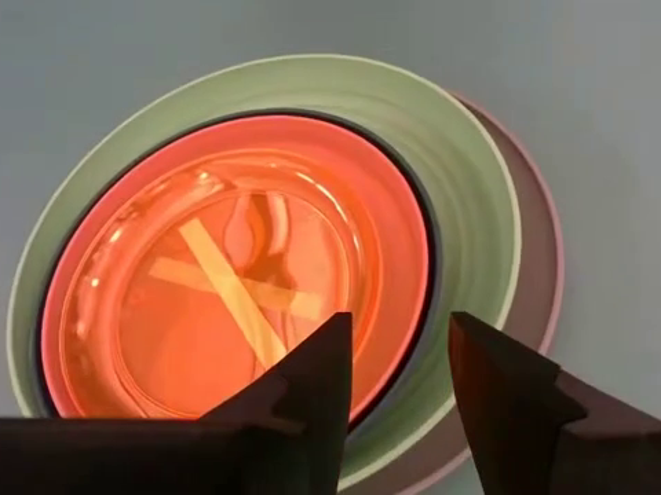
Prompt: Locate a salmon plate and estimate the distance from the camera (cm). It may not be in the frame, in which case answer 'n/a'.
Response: (390, 235), 20.6 cm

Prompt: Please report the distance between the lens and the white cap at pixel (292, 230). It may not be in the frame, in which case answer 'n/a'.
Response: n/a

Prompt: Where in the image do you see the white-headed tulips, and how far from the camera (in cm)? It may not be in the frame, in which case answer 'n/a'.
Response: n/a

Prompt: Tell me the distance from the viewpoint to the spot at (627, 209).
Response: about 22.0 cm

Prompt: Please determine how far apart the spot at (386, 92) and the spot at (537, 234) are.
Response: about 12.3 cm

